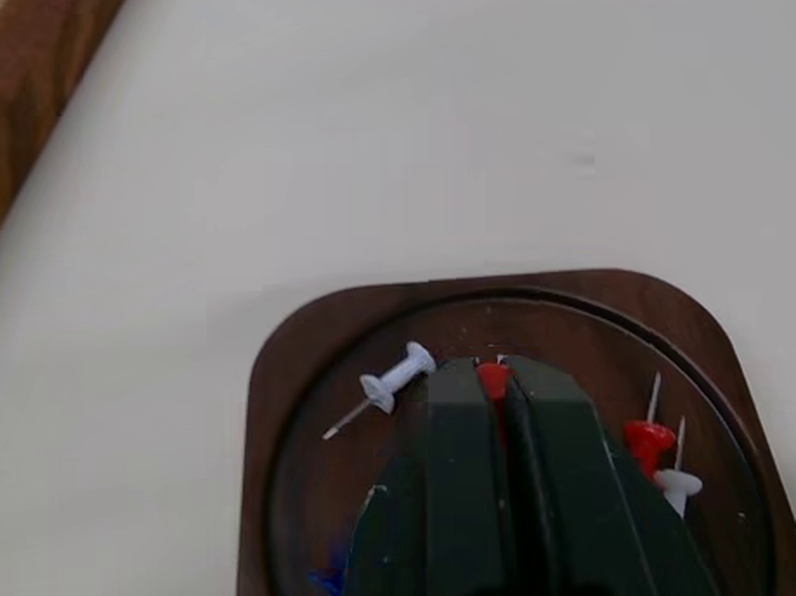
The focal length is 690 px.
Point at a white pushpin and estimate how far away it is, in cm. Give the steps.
Location: (380, 388)
Edge pixels: (328, 439), (423, 348)
Size in pixels = √((423 - 328)² + (439 - 348)²) = 132 px
True size ≈ 2.4 cm
Depth = focal length × true size / size in pixels = 690 × 2.4 / 132 = 12.5 cm
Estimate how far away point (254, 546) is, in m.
0.111
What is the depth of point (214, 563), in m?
0.119
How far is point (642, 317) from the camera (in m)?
0.132
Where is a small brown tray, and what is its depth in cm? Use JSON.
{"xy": [607, 326], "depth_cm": 13.2}
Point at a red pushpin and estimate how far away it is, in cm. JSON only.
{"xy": [649, 439], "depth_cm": 11.6}
